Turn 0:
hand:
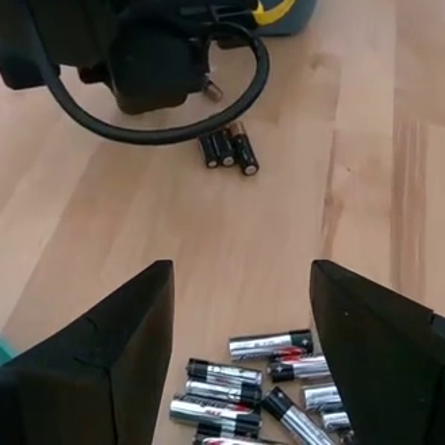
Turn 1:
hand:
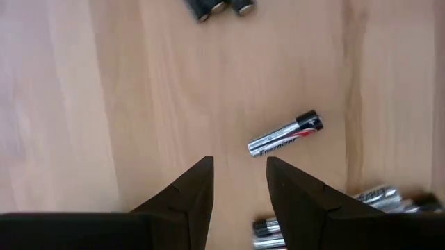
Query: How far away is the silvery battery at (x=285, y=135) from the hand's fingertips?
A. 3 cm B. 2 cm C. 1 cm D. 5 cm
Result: D.
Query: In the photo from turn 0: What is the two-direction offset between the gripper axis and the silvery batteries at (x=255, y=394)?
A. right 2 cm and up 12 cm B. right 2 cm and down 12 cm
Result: B.
